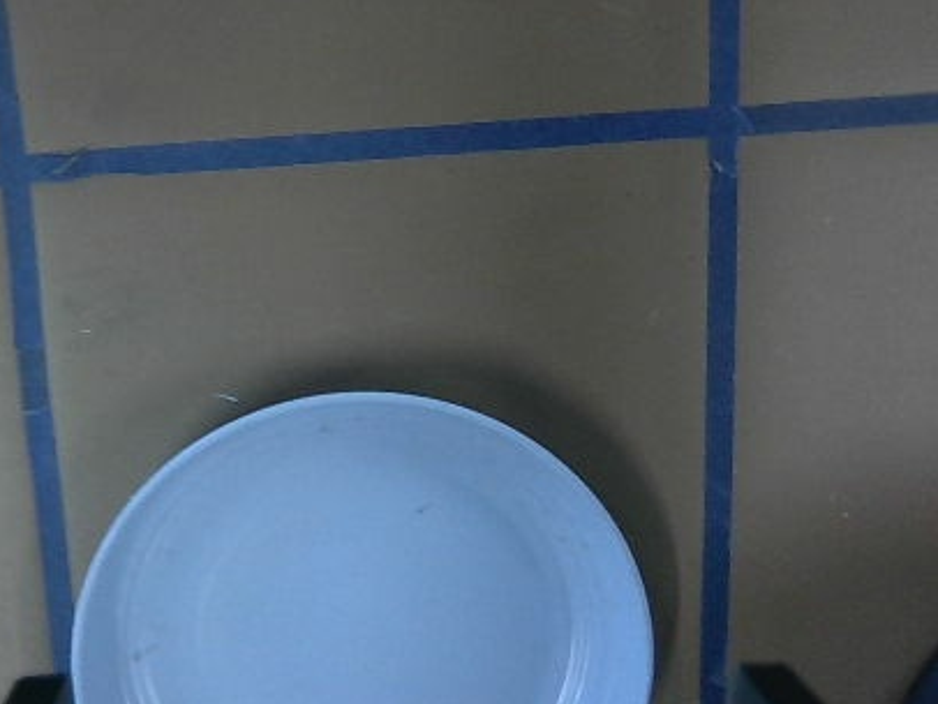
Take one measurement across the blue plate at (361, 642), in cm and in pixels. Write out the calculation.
True span ~ 19.5 cm
Edges: (77, 626), (648, 626)
Apparent span = 648 - 77 = 571 px
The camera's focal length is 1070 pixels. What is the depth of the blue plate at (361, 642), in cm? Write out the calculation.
Depth = focal length * true span / apparent span = 1070 * 19.5 / 571 = 36.5 cm
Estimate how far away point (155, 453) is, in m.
0.38
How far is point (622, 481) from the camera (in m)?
0.38
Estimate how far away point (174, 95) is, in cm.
35.6
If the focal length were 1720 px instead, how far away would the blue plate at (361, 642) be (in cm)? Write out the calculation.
Depth = focal length * true span / apparent span = 1720 * 19.5 / 571 = 58.7 cm
